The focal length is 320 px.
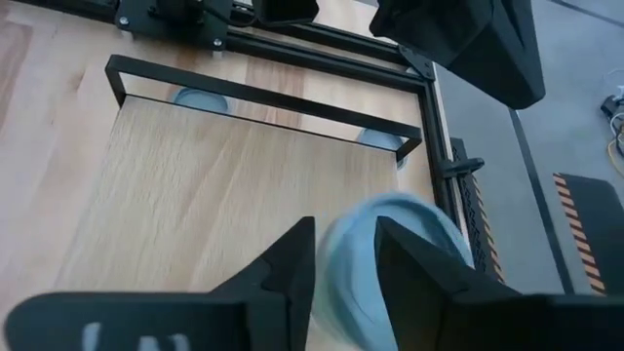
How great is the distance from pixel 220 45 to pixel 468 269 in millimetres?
401

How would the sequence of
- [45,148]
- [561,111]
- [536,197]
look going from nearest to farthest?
[45,148]
[536,197]
[561,111]

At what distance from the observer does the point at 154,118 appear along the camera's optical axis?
195 millimetres

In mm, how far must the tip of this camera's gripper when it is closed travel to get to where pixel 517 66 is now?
103

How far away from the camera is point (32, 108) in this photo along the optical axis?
312 millimetres

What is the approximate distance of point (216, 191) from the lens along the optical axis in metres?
0.190

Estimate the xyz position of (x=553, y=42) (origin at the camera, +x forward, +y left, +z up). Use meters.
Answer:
(2.455, -1.838, 1.062)

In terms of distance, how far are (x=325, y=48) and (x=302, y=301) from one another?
1.459ft

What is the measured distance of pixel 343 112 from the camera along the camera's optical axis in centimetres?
23.5

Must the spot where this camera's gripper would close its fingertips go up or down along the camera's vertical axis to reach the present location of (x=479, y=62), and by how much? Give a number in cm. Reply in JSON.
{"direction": "up", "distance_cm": 7.1}

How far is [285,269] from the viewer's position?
67 mm

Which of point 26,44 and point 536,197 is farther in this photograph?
point 536,197

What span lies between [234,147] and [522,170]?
1963mm

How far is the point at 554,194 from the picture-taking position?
176.2 centimetres

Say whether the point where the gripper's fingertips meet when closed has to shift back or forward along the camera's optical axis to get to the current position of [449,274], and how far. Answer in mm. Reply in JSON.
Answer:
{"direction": "back", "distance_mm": 42}

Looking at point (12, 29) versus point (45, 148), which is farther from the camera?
point (12, 29)

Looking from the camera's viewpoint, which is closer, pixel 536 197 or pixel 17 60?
pixel 17 60

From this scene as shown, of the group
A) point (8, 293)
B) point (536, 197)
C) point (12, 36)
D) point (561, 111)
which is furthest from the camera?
point (561, 111)

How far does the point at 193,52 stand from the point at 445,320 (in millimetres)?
425

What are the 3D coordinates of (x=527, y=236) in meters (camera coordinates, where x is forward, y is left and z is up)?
(1.579, -1.053, -0.291)

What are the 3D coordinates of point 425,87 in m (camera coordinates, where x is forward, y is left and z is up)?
(0.474, -0.161, 0.136)

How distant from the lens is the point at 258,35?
0.422 metres

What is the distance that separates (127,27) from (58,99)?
0.112 metres

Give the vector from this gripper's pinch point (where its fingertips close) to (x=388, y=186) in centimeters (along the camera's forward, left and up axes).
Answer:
(11.9, -4.0, 1.2)

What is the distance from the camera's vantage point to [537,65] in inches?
5.29

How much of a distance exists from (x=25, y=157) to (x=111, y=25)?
184 millimetres

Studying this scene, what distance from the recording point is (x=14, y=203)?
277 mm
